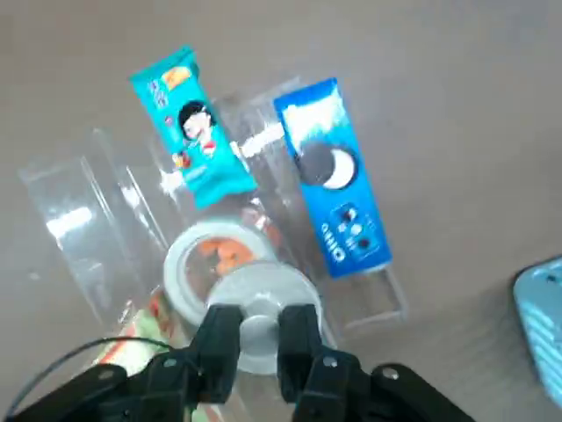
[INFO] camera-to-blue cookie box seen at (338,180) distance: 12 inches.
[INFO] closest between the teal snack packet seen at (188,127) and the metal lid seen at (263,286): The metal lid.
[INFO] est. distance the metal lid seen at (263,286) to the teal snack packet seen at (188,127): 6 inches.
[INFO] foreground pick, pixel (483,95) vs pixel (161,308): Pixel (161,308).
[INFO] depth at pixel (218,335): 5 inches.
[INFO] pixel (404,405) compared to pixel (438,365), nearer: Pixel (404,405).
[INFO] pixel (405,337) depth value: 16 inches.
